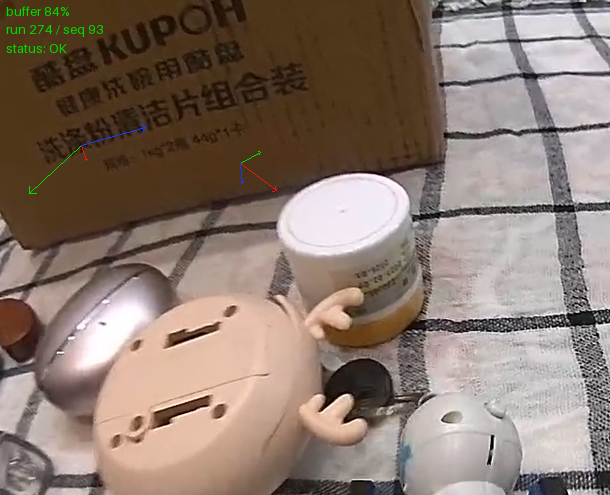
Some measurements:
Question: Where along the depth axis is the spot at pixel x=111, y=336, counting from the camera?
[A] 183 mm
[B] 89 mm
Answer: [A] 183 mm

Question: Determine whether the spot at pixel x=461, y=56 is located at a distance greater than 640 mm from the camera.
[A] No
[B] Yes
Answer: [A] No

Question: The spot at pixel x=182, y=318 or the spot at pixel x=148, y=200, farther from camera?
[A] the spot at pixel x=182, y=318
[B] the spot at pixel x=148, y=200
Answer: [B] the spot at pixel x=148, y=200

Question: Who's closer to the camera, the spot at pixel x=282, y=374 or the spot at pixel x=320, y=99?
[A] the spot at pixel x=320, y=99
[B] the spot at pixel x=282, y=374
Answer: [B] the spot at pixel x=282, y=374

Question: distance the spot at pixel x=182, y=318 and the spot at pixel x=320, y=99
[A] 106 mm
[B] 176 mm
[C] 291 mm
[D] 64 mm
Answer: [A] 106 mm

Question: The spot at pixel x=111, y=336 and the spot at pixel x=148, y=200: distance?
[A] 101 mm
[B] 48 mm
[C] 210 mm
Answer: [A] 101 mm

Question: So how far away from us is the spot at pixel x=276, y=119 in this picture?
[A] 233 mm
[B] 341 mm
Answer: [A] 233 mm

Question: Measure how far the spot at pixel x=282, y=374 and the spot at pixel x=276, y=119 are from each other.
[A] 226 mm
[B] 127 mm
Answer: [B] 127 mm

